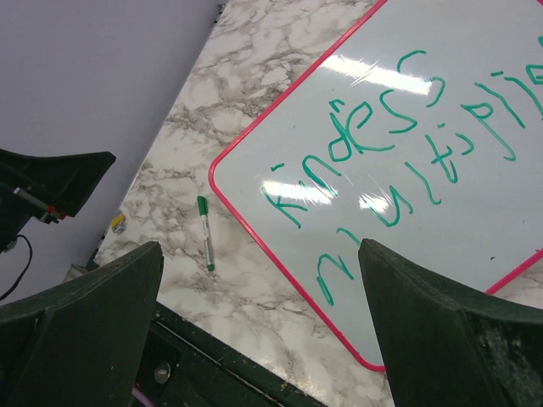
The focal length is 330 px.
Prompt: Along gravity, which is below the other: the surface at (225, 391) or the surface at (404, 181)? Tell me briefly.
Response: Of the surface at (225, 391) and the surface at (404, 181), the surface at (225, 391) is lower.

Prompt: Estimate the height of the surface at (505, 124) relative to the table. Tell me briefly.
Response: Measured up from the table, the surface at (505, 124) is at 85 millimetres.

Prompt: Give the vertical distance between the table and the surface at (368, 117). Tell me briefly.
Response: Measured up from the table, the surface at (368, 117) is at 129 millimetres.

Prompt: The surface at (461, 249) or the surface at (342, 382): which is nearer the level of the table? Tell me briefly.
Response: The one that's lower is the surface at (342, 382).

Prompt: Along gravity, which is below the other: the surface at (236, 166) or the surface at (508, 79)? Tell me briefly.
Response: The one that's lower is the surface at (508, 79).

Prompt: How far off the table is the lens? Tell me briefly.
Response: The lens's height over the table is 397 millimetres.

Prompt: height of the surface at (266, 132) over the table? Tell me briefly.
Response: The surface at (266, 132) is 159 millimetres above the table.

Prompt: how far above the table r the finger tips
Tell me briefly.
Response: To bring its tips level with the table, the hand must descend 276 millimetres.

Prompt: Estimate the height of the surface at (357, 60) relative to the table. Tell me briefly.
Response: Relative to the table, the height of the surface at (357, 60) is 155 millimetres.

